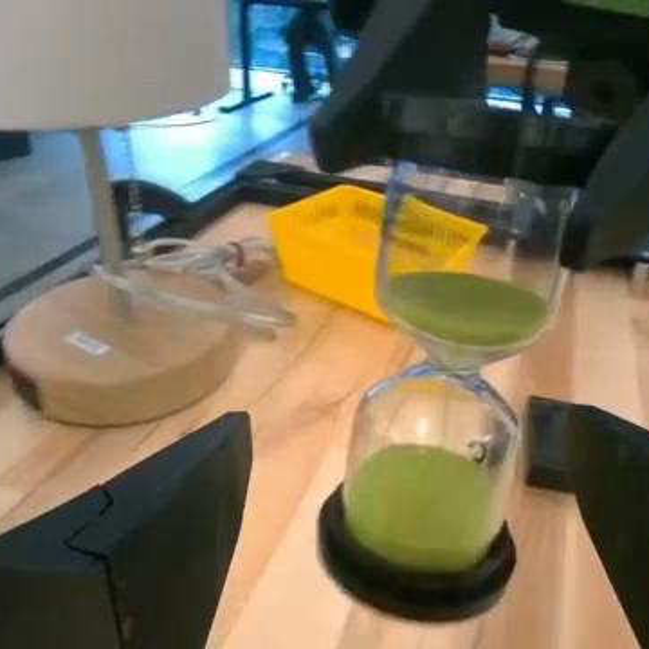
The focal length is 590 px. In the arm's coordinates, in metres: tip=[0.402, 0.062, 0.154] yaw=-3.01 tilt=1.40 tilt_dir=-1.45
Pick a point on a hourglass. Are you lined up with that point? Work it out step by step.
Hourglass: pixel (417, 547)
Spot straight below the gripper: (415, 436)
Error right in the picture ~ 0.002 m
Error up in the picture ~ -0.009 m
Picture right, in the arm's axes = (cos(yaw), sin(yaw)) = (cos(-3.01), sin(-3.01)) = (-0.991, -0.131)
Picture up, in the arm's axes = (-sin(yaw), cos(yaw)) = (0.131, -0.991)
Move = error right * picture right + error up * picture up = 0.002 * (-0.991, -0.131) + (-0.009) * (0.131, -0.991) = (-0.003, 0.009) m
Goal = tip + move = (0.402, 0.062) + (-0.003, 0.009) = (0.399, 0.071) m
Length of the move = sqrt((-0.003)**2 + 0.009**2) = 0.009 m
Lined up (within 0.02 m)? 0.009 < 0.02, so yes
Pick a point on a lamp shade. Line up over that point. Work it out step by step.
Lamp shade: pixel (4, 63)
Spot straight below the gripper: (415, 436)
Error right in the picture ~ -0.159 m
Error up in the picture ~ 0.171 m
Picture right, in the arm's axes = (cos(yaw), sin(yaw)) = (cos(-3.01), sin(-3.01)) = (-0.991, -0.131)
Picture up, in the arm's axes = (-sin(yaw), cos(yaw)) = (0.131, -0.991)
Move = error right * picture right + error up * picture up = -0.159 * (-0.991, -0.131) + 0.171 * (0.131, -0.991) = (0.180, -0.149) m
Goal = tip + move = (0.402, 0.062) + (0.180, -0.149) = (0.582, -0.087) m
Length of the move = sqrt(0.180**2 + (-0.149)**2) = 0.234 m
Lined up already (within 0.02 m)? 0.234 >= 0.02, so no
